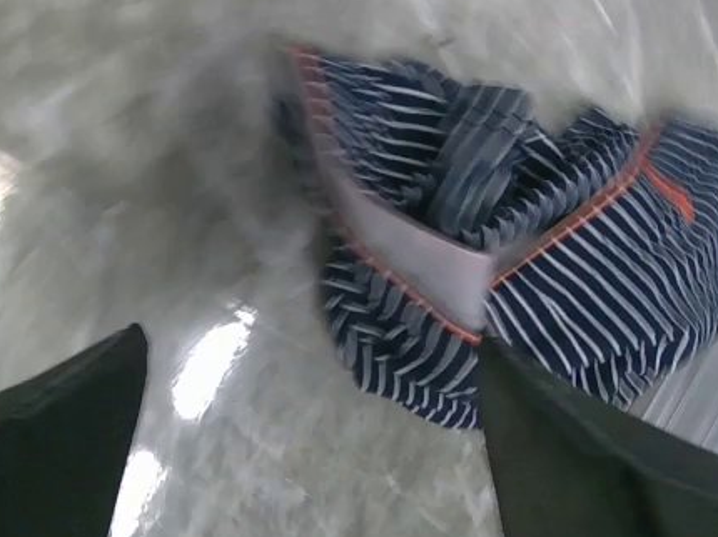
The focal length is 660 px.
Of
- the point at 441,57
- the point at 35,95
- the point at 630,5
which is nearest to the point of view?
the point at 35,95

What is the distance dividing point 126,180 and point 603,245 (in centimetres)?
17.3

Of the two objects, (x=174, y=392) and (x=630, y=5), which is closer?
(x=174, y=392)

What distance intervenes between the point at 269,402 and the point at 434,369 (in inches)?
2.90

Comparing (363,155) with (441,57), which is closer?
(363,155)

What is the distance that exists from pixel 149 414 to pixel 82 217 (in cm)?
7.6

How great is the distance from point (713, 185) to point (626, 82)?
60 millimetres

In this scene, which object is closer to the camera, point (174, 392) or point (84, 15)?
point (84, 15)

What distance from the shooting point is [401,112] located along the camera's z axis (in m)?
0.24

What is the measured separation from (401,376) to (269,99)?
0.367ft

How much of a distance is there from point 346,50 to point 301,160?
0.05 metres

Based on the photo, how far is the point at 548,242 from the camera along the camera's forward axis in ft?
0.78

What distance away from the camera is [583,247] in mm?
240

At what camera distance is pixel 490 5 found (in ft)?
0.88

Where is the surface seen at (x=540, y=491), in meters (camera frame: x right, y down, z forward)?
(0.029, 0.036, 0.105)

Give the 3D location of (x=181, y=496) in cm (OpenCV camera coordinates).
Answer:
(-6.8, 8.8, 24.8)

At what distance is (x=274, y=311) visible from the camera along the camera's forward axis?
25.2cm

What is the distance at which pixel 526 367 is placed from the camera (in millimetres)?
120

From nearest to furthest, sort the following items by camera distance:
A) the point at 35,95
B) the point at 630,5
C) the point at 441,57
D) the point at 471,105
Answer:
1. the point at 35,95
2. the point at 471,105
3. the point at 441,57
4. the point at 630,5

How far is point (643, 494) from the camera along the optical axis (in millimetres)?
71

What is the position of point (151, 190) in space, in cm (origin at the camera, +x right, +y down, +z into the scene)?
(-7.4, -2.7, 22.9)

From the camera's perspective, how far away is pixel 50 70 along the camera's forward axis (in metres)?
0.21

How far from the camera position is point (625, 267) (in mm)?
244
